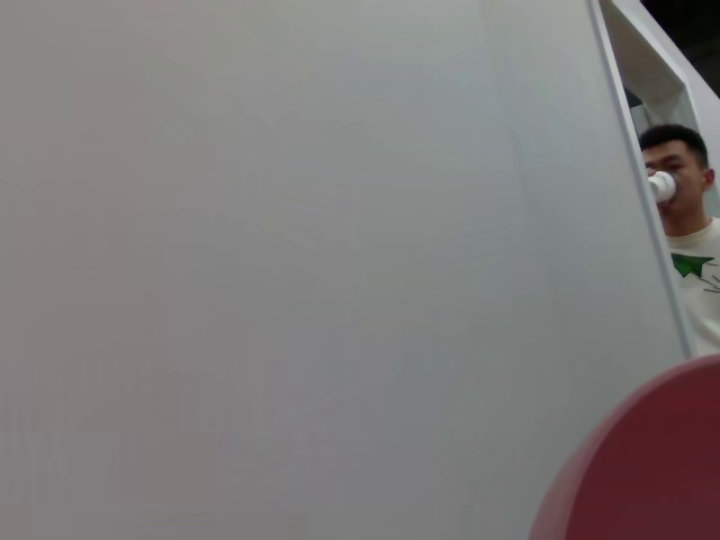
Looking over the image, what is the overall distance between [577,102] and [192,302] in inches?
36.73

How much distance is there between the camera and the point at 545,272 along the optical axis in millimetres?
874

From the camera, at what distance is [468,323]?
0.697 metres

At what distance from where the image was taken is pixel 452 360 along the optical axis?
65.5cm

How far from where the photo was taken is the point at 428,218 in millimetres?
699

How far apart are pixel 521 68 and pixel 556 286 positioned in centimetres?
35.3

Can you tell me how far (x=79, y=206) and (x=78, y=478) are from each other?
158mm

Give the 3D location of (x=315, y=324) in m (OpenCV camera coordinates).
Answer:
(-0.029, 0.040, 0.531)

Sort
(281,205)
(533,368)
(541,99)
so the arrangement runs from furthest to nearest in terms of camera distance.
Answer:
(541,99), (533,368), (281,205)

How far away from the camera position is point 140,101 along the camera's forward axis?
0.471 meters

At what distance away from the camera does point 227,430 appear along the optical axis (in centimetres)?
44.2

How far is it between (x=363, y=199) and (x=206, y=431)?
0.277 meters

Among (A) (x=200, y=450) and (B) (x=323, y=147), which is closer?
(A) (x=200, y=450)

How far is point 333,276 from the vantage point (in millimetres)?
563

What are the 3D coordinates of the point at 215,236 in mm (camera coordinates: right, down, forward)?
(-97, -26, 483)

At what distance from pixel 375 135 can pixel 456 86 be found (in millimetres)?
218

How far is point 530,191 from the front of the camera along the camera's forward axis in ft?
2.995

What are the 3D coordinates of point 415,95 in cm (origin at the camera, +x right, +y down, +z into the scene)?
(7.0, -19.6, 75.7)

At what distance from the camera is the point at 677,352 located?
3.876ft

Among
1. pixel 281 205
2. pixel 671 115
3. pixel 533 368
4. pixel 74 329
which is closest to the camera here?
pixel 74 329

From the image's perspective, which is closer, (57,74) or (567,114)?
(57,74)

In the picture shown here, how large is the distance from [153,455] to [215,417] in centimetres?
4.9

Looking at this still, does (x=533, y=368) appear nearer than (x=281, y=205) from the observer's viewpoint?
No
